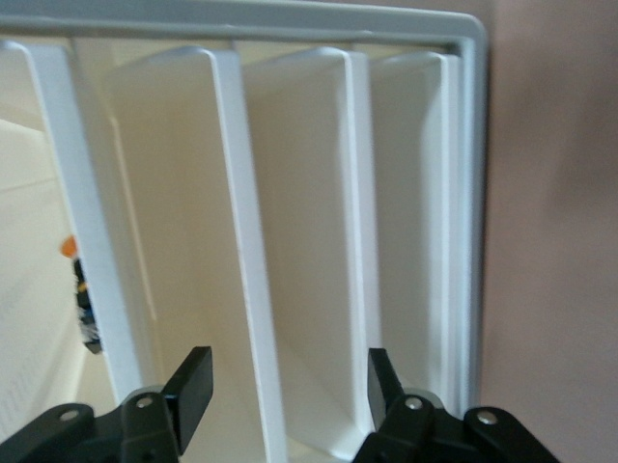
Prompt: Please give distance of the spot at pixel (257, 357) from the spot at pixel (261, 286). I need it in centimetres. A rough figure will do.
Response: The distance of the spot at pixel (257, 357) from the spot at pixel (261, 286) is about 4 cm.

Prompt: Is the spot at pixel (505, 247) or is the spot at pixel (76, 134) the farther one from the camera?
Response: From the camera's viewpoint, the farther of the spot at pixel (505, 247) and the spot at pixel (76, 134) is the spot at pixel (505, 247).

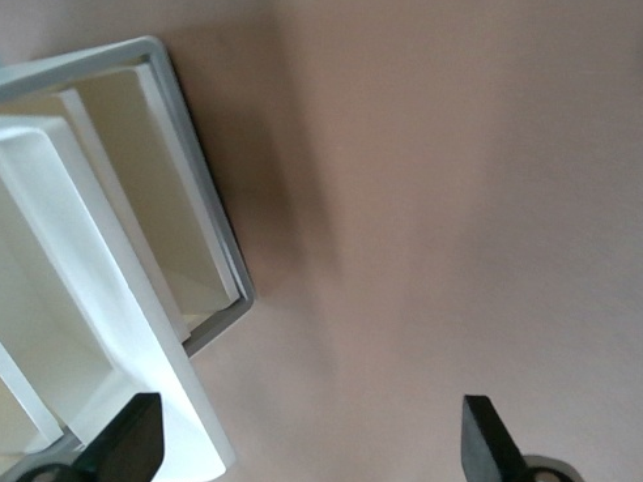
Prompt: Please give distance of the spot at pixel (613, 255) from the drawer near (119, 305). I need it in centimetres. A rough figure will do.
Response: The distance of the spot at pixel (613, 255) from the drawer near (119, 305) is about 34 cm.

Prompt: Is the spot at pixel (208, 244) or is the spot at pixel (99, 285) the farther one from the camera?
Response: From the camera's viewpoint, the farther of the spot at pixel (208, 244) and the spot at pixel (99, 285) is the spot at pixel (208, 244).

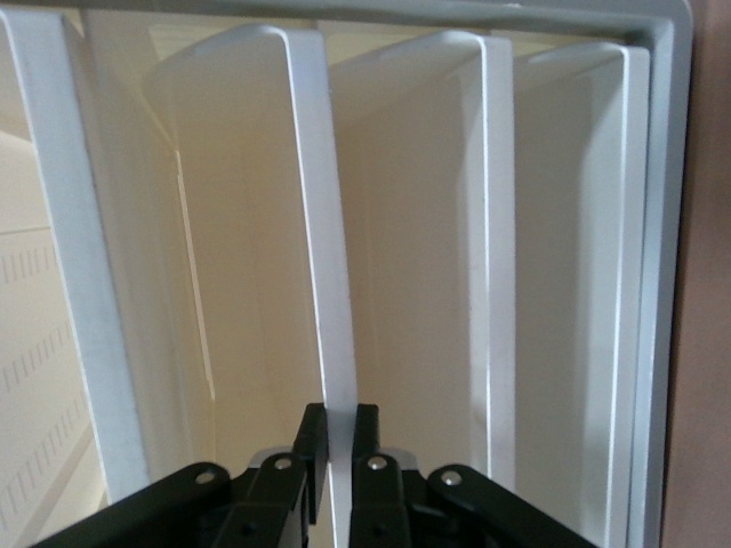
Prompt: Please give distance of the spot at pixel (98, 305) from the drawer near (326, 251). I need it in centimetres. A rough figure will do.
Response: The distance of the spot at pixel (98, 305) from the drawer near (326, 251) is about 6 cm.

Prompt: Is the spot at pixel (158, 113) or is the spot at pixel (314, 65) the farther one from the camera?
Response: From the camera's viewpoint, the farther of the spot at pixel (158, 113) and the spot at pixel (314, 65) is the spot at pixel (158, 113).

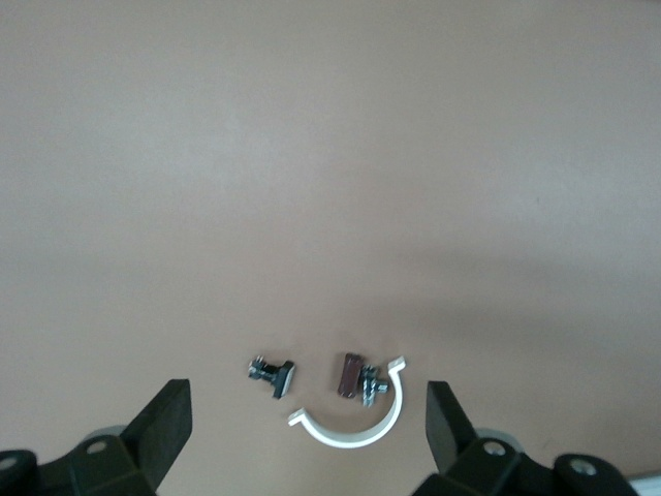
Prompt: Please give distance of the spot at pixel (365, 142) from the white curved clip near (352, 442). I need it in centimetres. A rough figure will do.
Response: The distance of the spot at pixel (365, 142) from the white curved clip near (352, 442) is about 45 cm.

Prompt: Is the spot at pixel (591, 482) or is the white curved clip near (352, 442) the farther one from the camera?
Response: From the camera's viewpoint, the farther of the spot at pixel (591, 482) and the white curved clip near (352, 442) is the white curved clip near (352, 442).

